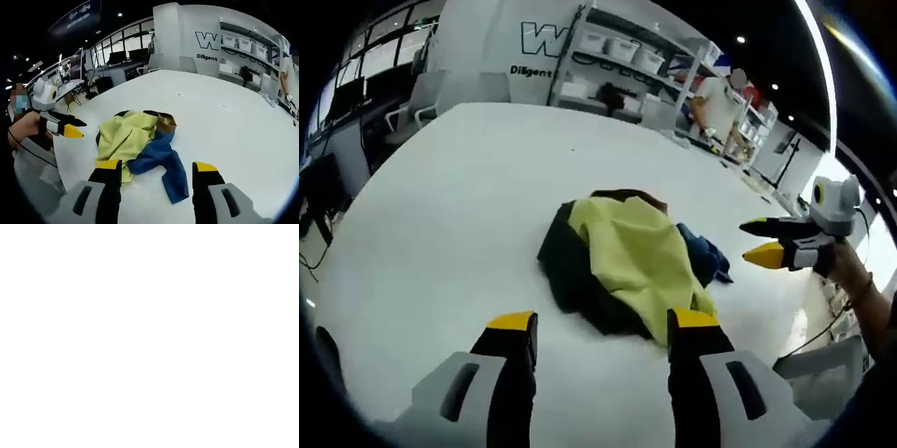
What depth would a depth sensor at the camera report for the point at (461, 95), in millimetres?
1257
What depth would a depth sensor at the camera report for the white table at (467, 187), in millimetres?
258
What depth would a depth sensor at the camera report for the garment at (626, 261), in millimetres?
184
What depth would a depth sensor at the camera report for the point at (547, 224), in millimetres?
256
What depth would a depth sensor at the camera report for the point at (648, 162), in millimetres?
572
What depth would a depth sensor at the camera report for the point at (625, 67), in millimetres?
2007
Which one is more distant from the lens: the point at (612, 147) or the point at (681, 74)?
point at (681, 74)
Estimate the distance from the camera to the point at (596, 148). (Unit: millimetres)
522
